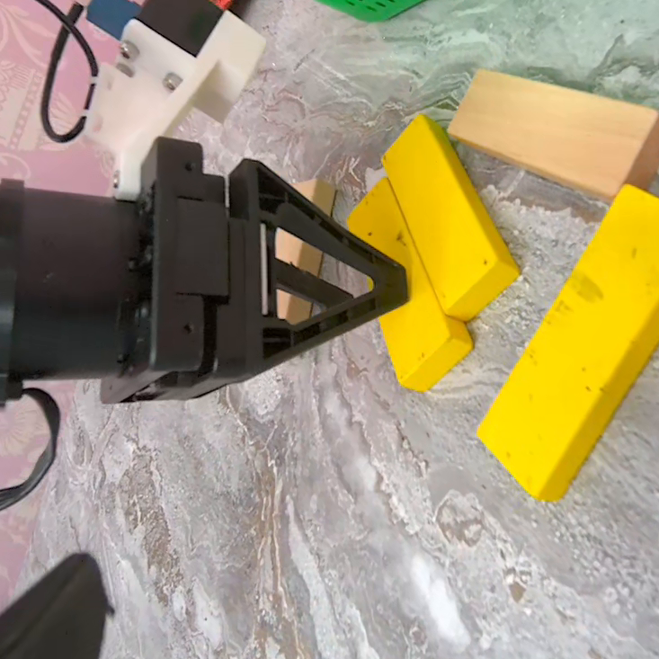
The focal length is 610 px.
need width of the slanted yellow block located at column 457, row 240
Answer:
~33 millimeters.
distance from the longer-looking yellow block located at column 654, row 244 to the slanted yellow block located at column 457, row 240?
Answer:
~79 millimeters.
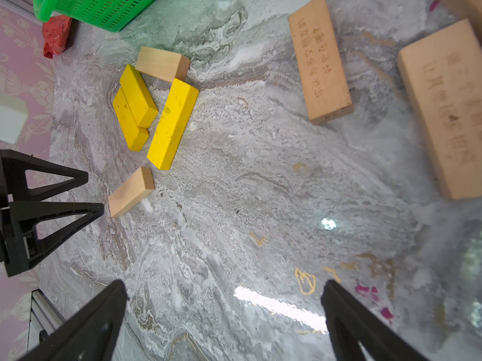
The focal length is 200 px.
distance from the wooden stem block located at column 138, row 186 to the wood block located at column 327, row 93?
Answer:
~216 millimeters.
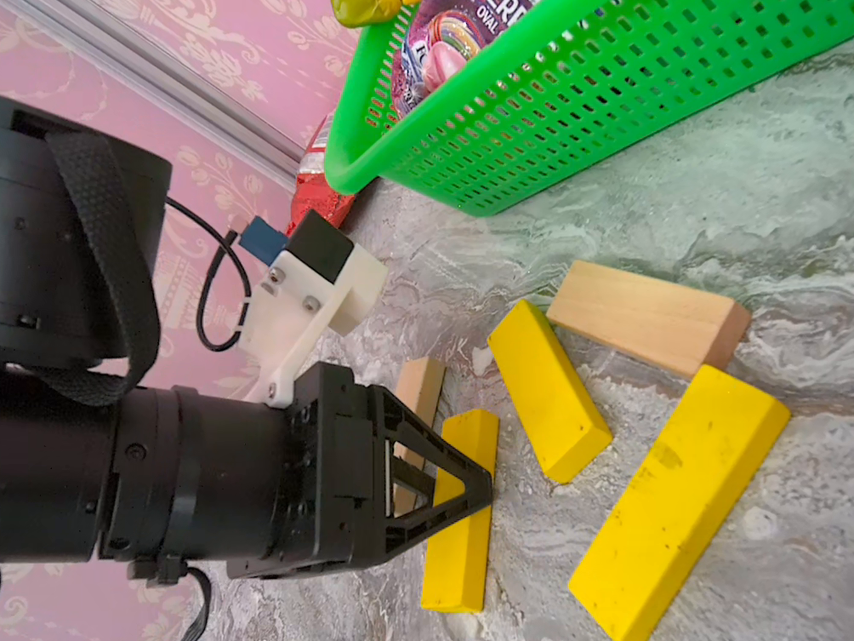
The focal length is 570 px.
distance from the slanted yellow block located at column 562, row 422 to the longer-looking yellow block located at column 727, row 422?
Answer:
~71 millimeters.
